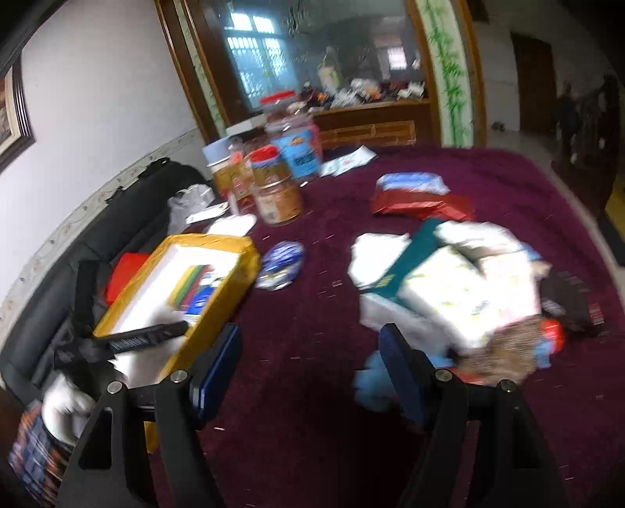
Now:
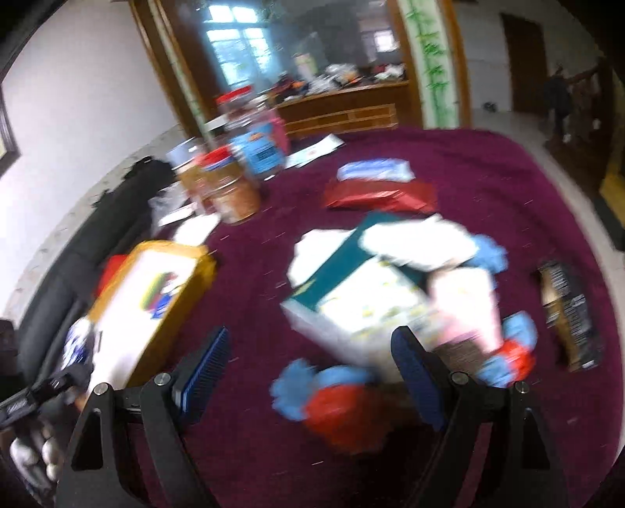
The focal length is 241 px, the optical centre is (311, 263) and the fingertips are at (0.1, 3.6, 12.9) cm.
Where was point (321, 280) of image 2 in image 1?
[398, 273]
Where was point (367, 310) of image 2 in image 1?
[448, 287]
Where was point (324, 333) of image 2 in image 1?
[410, 316]
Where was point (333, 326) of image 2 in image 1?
[420, 303]
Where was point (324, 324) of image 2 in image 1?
[411, 305]
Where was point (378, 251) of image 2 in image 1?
[453, 240]
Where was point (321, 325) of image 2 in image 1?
[408, 308]
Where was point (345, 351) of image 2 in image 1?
[430, 329]
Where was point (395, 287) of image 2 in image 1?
[465, 270]
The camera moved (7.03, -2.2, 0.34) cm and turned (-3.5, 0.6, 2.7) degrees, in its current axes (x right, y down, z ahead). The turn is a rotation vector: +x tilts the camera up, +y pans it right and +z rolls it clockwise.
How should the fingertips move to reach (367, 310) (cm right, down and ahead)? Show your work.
In image 1: (448, 287)
Lens distortion: too large to triangulate
Depth by eye ≈ 14.2 cm
Right of the camera ≈ 3.4 cm
Down from the camera ≈ 2.9 cm
Offset = (right, down, depth) - fingertips = (3.4, 2.9, 14.2) - (0.1, 3.6, 12.9) = (3.3, -0.7, 1.3) cm
Would the fingertips close on that exact spot? maybe
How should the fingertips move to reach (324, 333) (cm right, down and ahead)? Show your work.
In image 1: (410, 316)
Lens distortion: too large to triangulate
Depth by eye ≈ 17.6 cm
Right of the camera ≈ 0.9 cm
Down from the camera ≈ 5.3 cm
Offset = (right, down, depth) - fingertips = (0.9, 5.3, 17.6) - (0.1, 3.6, 12.9) = (0.8, 1.7, 4.7) cm
Would the fingertips close on that exact spot? no
